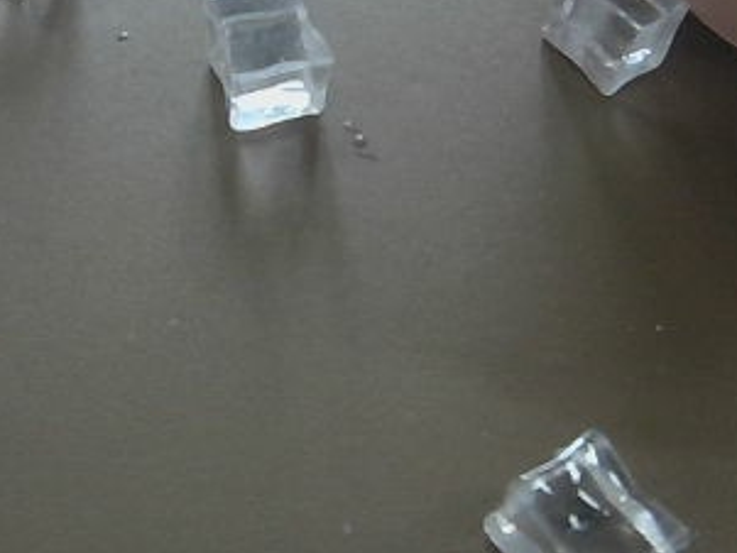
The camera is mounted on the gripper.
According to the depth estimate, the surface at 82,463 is 19.5 cm from the camera.
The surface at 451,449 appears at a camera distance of 20.8 cm.
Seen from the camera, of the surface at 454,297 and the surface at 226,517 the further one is the surface at 454,297.
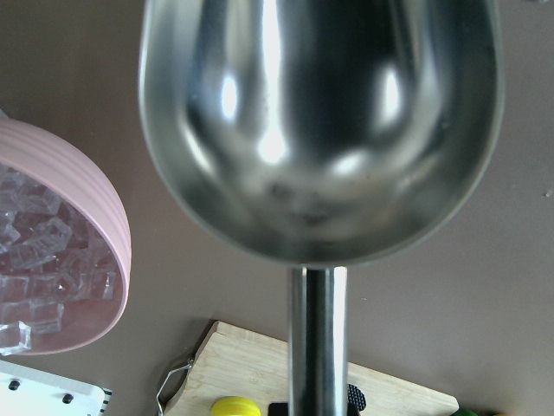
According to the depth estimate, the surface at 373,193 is 11.6 cm from the camera.
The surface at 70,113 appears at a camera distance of 31.3 cm.
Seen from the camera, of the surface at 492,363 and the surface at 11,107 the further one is the surface at 492,363.
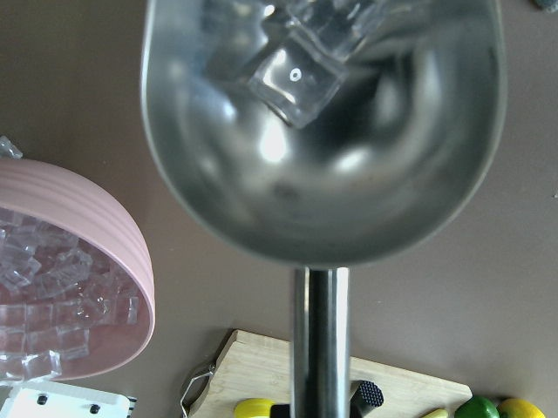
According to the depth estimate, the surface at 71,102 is 29.8 cm from the camera.
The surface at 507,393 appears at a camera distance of 54.7 cm.
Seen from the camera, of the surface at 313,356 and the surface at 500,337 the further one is the surface at 500,337.
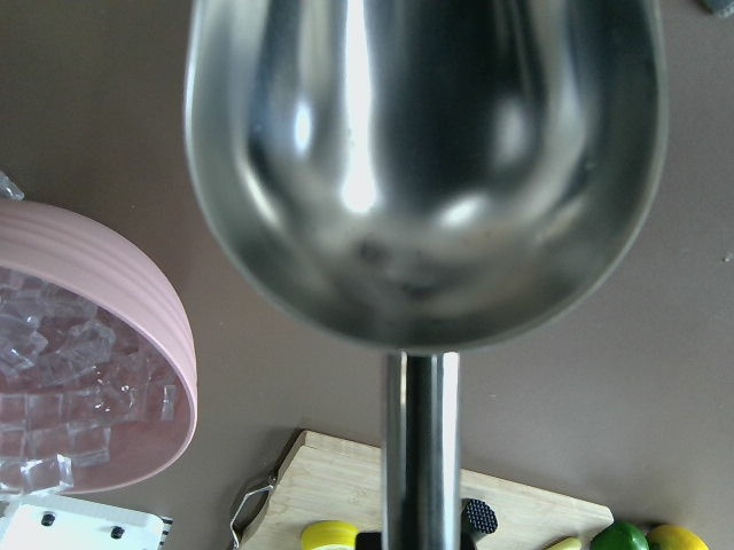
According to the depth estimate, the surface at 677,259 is 36.7 cm from the camera.
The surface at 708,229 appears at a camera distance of 35.4 cm.
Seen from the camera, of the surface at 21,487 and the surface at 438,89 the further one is the surface at 21,487.
